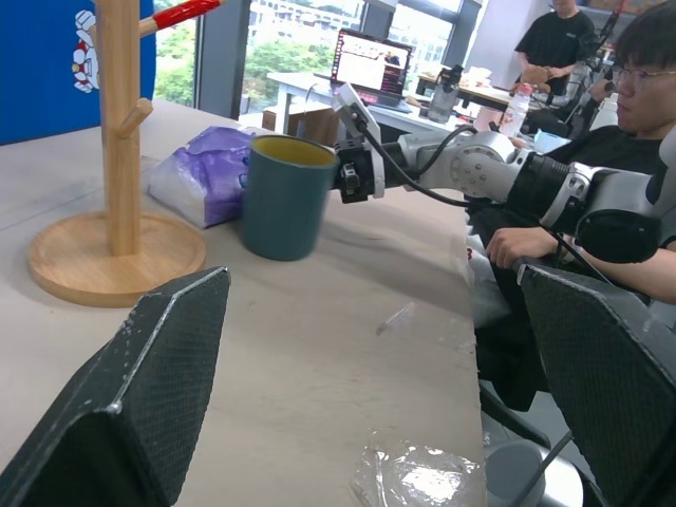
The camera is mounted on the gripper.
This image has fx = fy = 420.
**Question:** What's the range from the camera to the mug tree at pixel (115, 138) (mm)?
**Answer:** Roughly 270 mm from the viewpoint.

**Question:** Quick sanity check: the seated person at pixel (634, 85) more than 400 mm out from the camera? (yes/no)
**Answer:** Yes

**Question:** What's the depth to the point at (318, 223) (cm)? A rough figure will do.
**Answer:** Somewhere near 39 cm.

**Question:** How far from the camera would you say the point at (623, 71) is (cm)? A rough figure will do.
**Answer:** The camera is 82 cm from the point at (623, 71).

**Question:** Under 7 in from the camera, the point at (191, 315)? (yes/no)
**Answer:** Yes

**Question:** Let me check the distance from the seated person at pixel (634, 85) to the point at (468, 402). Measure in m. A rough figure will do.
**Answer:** Roughly 0.85 m in a straight line.

